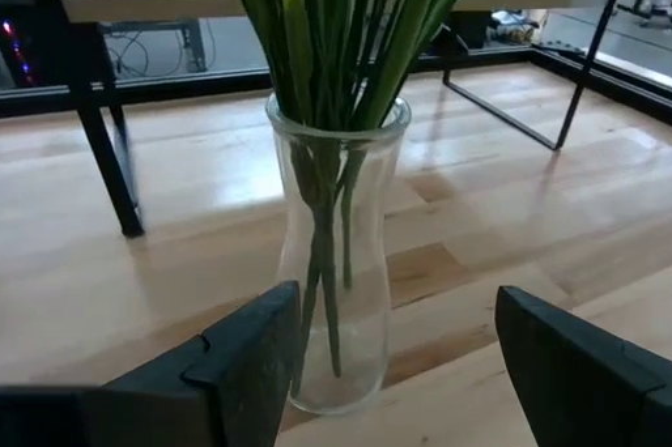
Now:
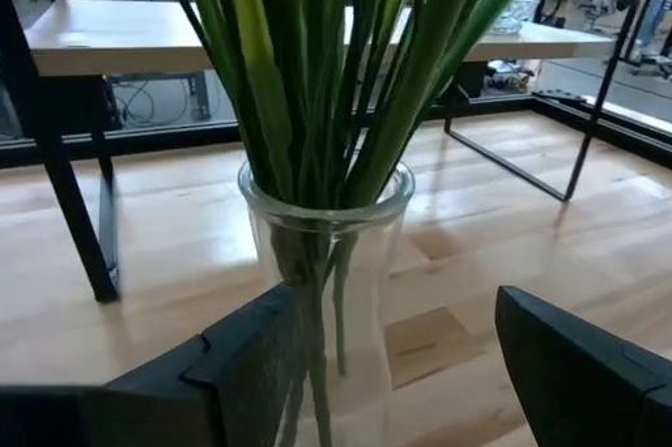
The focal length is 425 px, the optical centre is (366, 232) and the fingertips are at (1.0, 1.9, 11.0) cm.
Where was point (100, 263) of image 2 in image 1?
[126, 201]
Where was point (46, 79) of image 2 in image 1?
[72, 25]
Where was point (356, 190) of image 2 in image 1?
[363, 116]
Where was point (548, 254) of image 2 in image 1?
[536, 198]
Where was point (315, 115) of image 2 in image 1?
[330, 53]
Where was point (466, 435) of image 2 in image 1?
[455, 345]
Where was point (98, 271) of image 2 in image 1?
[125, 208]
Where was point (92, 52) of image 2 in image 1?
[112, 0]
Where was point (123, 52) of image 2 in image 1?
[141, 0]
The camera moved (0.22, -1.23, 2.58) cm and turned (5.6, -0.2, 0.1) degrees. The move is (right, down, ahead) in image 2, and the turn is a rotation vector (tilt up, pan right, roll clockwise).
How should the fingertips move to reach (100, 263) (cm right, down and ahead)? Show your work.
Same point in image 1: (126, 201)
Lens distortion: small
Corrected for the turn = (126, 201) rotated by (-5.6, 0.2, -0.1) degrees = (128, 243)
Disparity in x = 128 − 100 = 28 px
Pixels from centre = 128 − 366 = -238 px
Depth = (focal length × move right − pixels from centre × move ahead) / disparity = (425 × 0.22 − (-238) × 2.58) / 28 = (93.5 − (-614.04)) / 28 = 707.54 / 28 = 25.3 cm
Right of the camera ≈ -16.0 cm
Down from the camera ≈ 1.9 cm
From the fingertips = (right, down, depth) − fingertips = (-16.0, 1.9, 25.3) − (1.0, 1.9, 11.0) = (-17.0, 0.0, 14.3) cm
Would closing now pinch that exact spot? no
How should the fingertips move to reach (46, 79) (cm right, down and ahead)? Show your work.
Same point in image 1: (72, 25)
Lens distortion: small
Corrected for the turn = (72, 25) rotated by (-5.6, 0.2, -0.1) degrees = (86, 75)
Disparity in x = 86 − 46 = 40 px
Pixels from centre = 86 − 366 = -280 px
Depth = (focal length × move right − pixels from centre × move ahead) / disparity = (425 × 0.22 − (-280) × 2.58) / 40 = (93.5 − (-722.4)) / 40 = 815.9 / 40 = 20.4 cm
Right of the camera ≈ -15.6 cm
Down from the camera ≈ -7.5 cm
From the fingertips = (right, down, depth) − fingertips = (-15.6, -7.5, 20.4) − (1.0, 1.9, 11.0) = (-16.6, -9.4, 9.4) cm
Would closing now pinch that exact spot? no
